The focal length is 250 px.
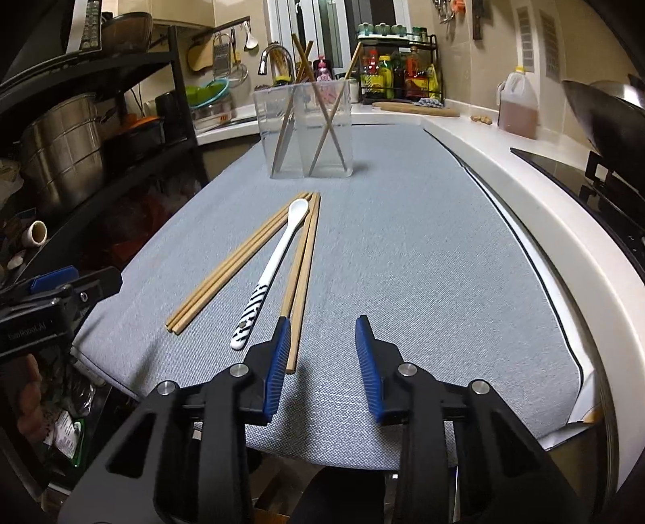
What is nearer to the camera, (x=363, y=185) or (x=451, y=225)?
(x=451, y=225)

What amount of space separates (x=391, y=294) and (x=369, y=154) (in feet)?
1.170

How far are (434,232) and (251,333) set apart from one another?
0.196 metres

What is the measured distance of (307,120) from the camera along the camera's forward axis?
325 mm

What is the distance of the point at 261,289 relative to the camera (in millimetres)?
191

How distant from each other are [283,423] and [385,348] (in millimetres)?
74

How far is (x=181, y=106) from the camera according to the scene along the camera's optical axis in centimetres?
65.4

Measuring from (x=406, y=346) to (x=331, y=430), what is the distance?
0.230 ft

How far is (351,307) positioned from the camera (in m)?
0.175

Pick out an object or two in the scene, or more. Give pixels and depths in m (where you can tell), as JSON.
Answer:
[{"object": "oil jug", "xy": [519, 104]}, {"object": "spoon", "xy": [278, 257], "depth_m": 0.221}, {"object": "wok", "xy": [604, 116]}, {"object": "white counter", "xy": [525, 194], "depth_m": 0.197}, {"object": "trio", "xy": [237, 265], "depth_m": 0.218}]

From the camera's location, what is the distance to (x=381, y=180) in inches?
13.46

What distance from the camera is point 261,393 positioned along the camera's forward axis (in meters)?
0.070

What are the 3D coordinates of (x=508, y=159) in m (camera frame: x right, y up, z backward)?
(0.289, 0.162, -0.277)

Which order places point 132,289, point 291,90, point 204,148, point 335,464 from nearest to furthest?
point 335,464, point 132,289, point 291,90, point 204,148

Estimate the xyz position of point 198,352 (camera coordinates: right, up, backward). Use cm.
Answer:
(-8.8, -6.3, -15.2)

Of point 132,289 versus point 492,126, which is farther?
point 492,126

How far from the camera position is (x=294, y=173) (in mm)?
385

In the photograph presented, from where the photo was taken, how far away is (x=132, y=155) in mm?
573
